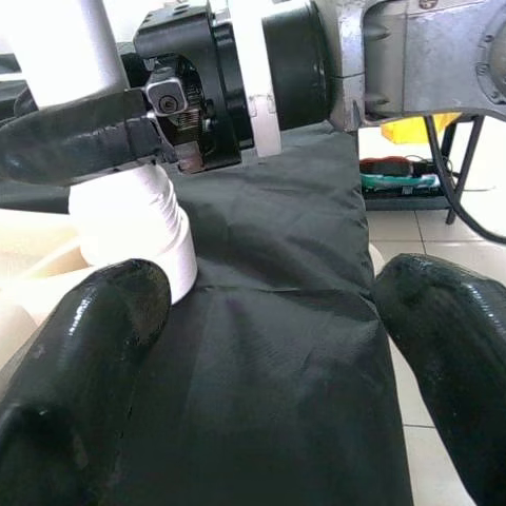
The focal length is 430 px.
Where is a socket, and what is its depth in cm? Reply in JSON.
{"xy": [133, 226], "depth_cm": 18.5}
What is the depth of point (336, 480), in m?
0.147
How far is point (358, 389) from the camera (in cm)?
17.1
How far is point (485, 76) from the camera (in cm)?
14.2
